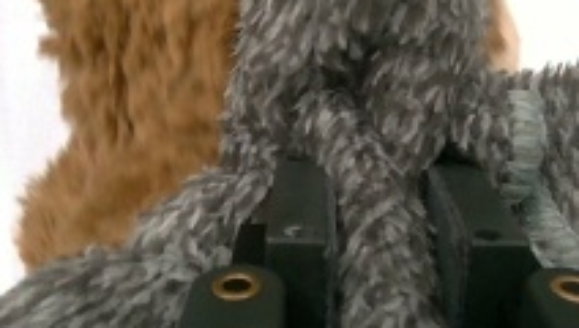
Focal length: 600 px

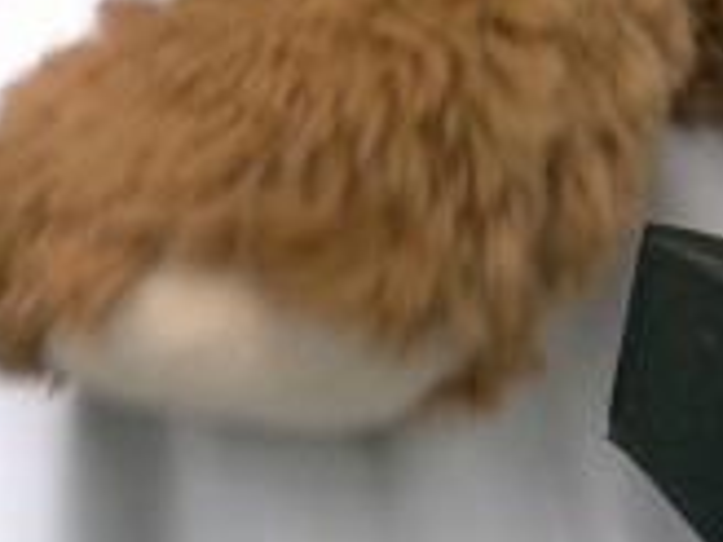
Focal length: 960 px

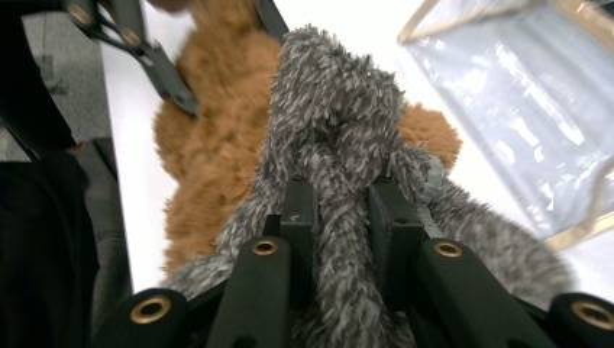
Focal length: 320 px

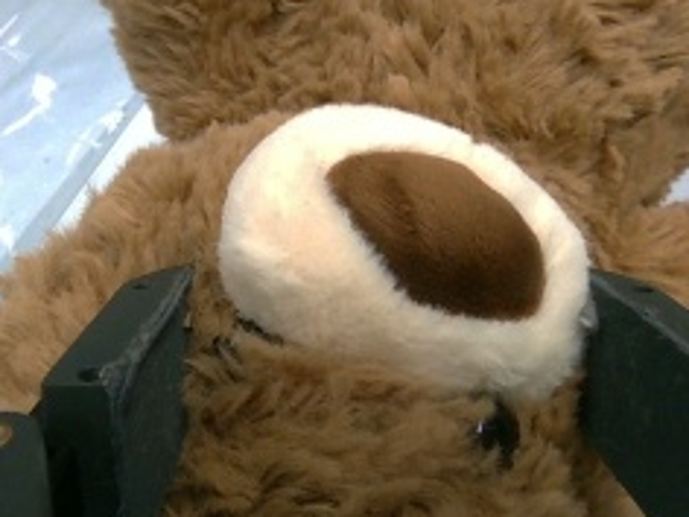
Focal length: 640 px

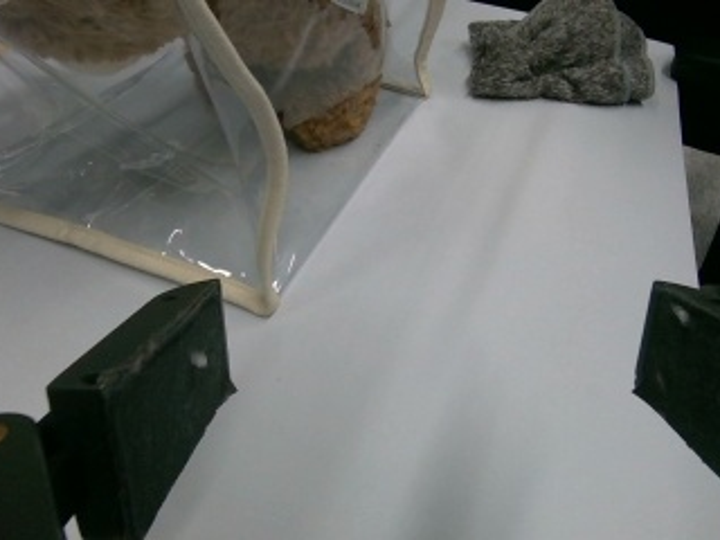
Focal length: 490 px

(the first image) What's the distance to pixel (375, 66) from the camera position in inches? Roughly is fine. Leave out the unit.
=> 4
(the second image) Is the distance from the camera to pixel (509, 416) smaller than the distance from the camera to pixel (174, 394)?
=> No
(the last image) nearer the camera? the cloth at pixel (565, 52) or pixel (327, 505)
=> pixel (327, 505)
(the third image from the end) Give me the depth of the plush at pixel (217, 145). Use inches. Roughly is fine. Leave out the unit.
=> 6
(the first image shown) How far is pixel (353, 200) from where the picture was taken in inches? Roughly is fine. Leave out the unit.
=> 3
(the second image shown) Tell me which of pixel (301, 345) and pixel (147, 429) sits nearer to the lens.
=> pixel (301, 345)
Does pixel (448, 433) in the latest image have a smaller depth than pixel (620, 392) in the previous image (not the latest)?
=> No
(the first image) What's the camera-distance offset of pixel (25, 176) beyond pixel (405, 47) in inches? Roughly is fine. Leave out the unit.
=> 5
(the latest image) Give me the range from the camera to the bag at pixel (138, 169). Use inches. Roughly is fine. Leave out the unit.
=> 12
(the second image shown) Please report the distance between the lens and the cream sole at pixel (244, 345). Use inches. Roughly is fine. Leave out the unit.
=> 4
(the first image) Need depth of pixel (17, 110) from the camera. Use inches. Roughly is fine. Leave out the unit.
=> 10
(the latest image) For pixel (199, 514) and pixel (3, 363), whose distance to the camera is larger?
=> pixel (3, 363)
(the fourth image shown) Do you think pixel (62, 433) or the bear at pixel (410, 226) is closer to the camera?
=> pixel (62, 433)
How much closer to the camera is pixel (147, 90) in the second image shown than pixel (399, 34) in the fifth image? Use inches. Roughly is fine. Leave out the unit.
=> 14
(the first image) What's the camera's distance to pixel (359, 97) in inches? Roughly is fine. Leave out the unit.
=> 4
